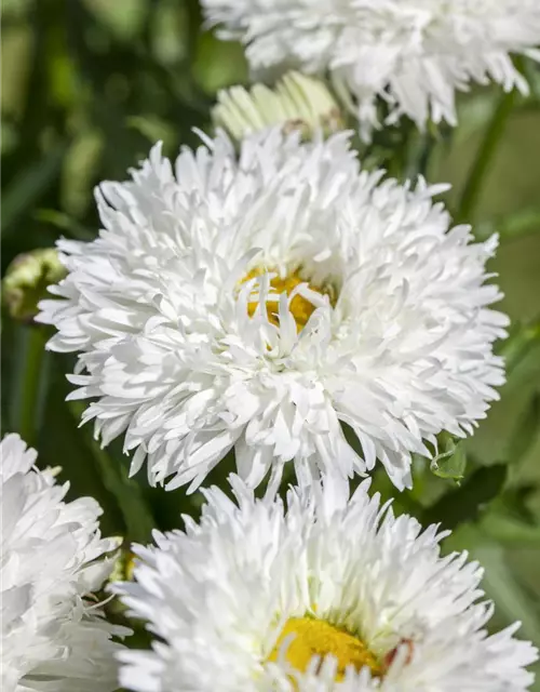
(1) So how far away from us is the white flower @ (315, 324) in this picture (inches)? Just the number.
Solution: 11.7
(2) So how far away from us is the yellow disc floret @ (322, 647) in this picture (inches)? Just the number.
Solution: 10.5
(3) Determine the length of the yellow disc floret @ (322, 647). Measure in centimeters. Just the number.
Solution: 1.7
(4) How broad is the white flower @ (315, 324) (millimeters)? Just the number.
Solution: 90
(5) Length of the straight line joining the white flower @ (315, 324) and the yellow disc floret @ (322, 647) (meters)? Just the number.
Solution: 0.063
